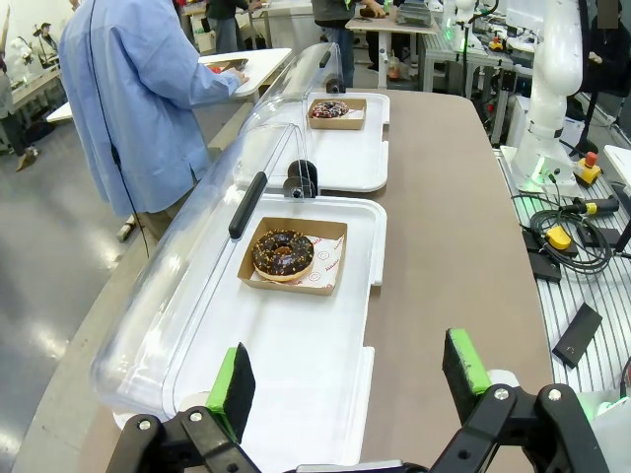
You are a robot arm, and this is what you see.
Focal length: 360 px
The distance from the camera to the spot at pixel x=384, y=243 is 22.0 inches.
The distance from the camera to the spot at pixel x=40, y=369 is 50.6 inches.
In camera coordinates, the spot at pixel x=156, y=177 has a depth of 30.6 inches.
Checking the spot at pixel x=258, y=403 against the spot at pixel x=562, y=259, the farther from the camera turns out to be the spot at pixel x=562, y=259.
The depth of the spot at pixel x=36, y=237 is 76.0 inches.
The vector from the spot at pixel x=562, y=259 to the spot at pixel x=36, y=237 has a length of 107.0 inches.
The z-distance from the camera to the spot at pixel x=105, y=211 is 83.9 inches.
